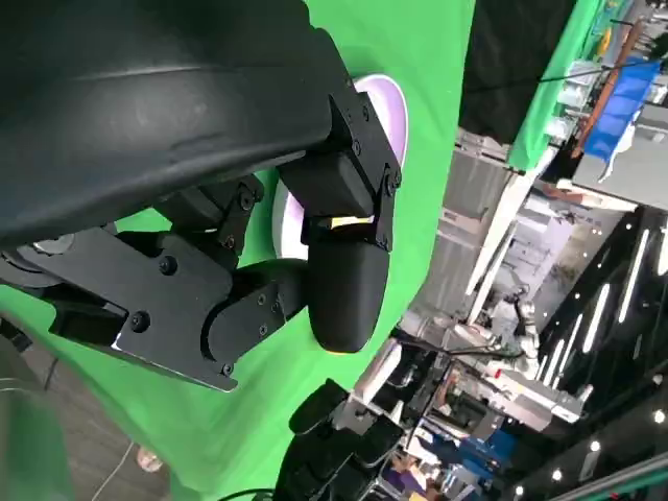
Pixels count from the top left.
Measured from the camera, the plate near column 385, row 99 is 1.2 feet away.
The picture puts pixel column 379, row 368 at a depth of 7.4 feet.
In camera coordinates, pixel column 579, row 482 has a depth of 13.1 feet.
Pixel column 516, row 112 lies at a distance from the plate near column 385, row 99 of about 2.6 feet.
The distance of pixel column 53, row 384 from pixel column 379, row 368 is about 5.1 feet.
